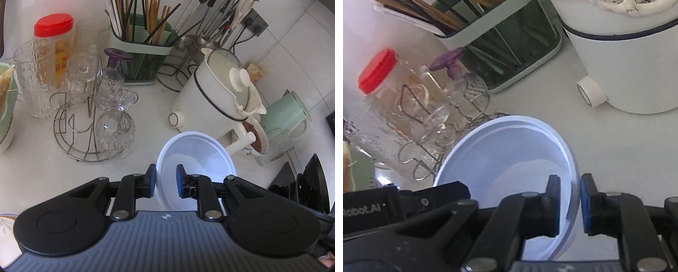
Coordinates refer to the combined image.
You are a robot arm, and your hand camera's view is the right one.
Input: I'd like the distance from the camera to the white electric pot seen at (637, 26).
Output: Around 21.5 centimeters.
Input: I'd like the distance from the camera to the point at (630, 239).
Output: Around 6.5 centimeters.
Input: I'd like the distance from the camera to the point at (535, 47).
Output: Around 45.4 centimeters.
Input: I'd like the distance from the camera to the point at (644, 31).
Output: Around 21.7 centimeters.
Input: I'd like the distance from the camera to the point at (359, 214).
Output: Around 12.3 centimeters.
